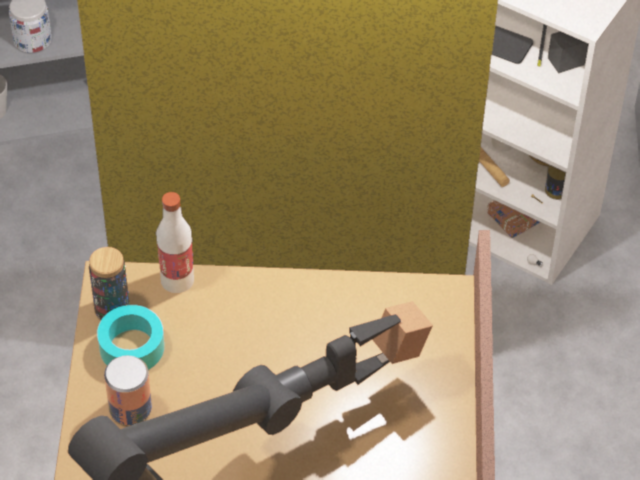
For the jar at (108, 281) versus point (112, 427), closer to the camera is point (112, 427).
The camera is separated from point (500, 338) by 4.20 meters.
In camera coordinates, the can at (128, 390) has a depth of 3.17 meters.
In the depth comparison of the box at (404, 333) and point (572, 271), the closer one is the box at (404, 333).
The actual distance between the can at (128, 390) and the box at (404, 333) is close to 0.47 meters.
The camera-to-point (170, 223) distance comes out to 3.29 meters.
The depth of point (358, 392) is 3.30 meters.
